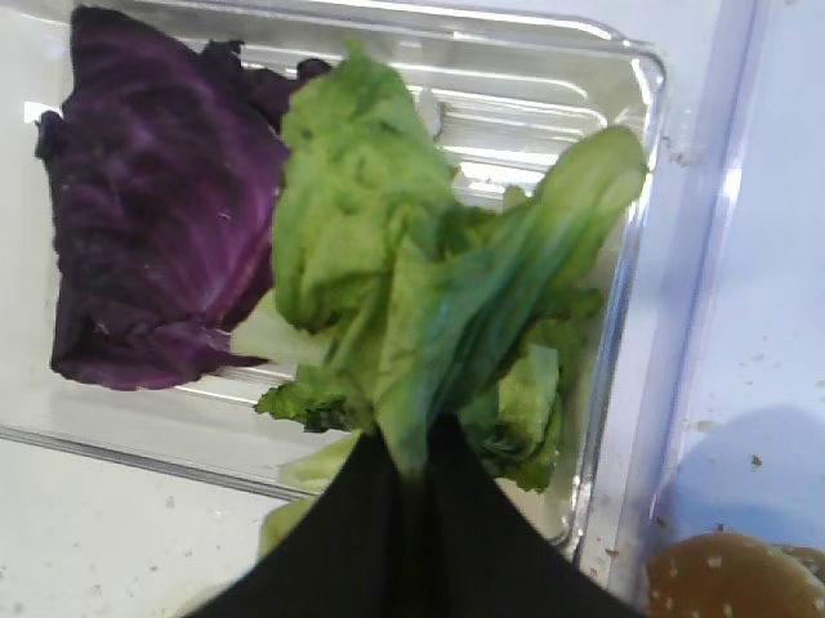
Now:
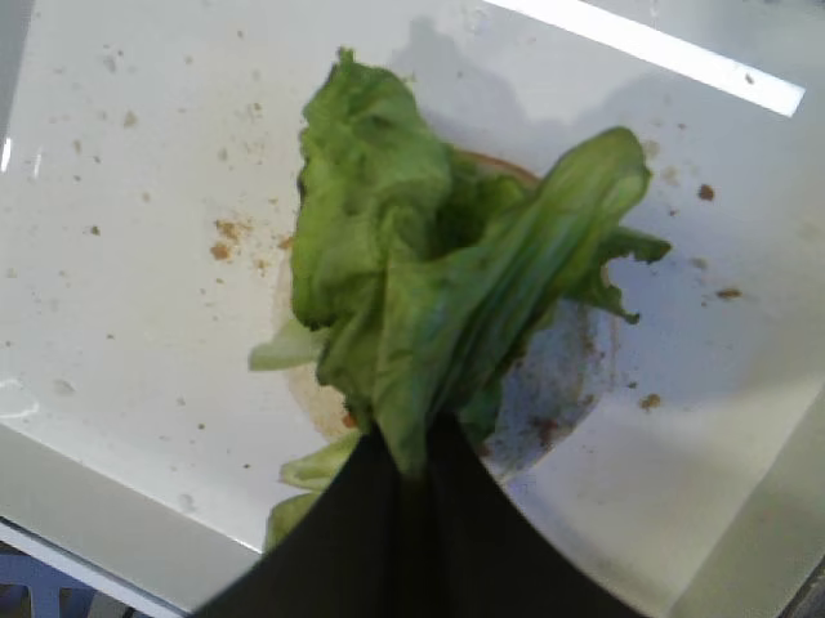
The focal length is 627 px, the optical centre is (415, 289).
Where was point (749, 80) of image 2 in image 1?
hidden
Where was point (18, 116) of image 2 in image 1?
out of view
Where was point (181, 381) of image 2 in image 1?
out of view
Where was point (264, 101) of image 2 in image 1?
[100, 585]
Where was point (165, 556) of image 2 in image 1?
out of view
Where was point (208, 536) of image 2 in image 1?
out of view
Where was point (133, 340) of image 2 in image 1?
out of view
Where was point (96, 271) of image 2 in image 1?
out of view
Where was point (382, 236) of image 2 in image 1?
moved
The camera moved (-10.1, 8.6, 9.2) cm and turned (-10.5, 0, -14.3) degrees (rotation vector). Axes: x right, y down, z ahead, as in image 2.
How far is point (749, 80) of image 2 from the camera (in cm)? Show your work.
In image 1: hidden, so can't triangulate
Depth: about 14.6 cm
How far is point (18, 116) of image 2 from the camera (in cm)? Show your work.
In image 1: out of view, so can't triangulate
Depth: about 18.3 cm
